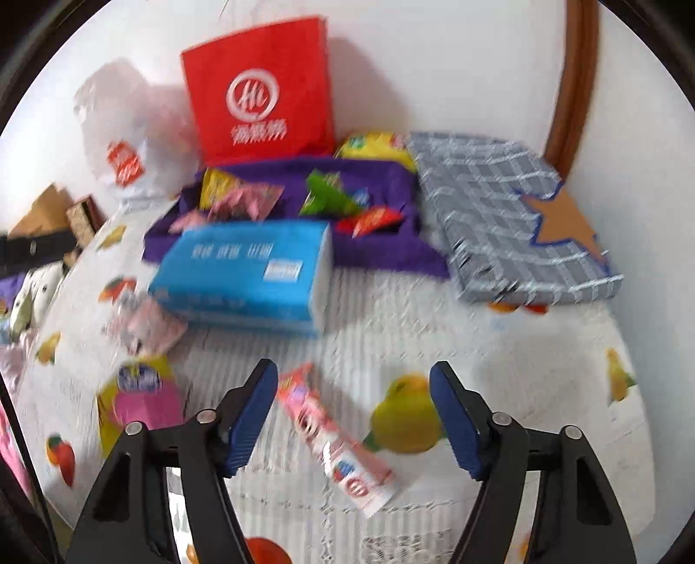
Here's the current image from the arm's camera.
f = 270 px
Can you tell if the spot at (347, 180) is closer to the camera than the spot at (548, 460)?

No.

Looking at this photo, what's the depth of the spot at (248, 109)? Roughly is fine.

In this image, the depth of the spot at (248, 109) is roughly 12 in.

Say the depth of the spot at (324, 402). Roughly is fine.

The spot at (324, 402) has a depth from the camera of 7 in.

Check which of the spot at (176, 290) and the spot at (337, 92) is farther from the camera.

Between the spot at (176, 290) and the spot at (337, 92), the more distant from the lens is the spot at (337, 92).

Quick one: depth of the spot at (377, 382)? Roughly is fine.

In camera coordinates, the spot at (377, 382) has a depth of 8 in.

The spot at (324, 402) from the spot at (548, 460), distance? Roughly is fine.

distance from the spot at (324, 402) to the spot at (548, 460) is roughly 6 in

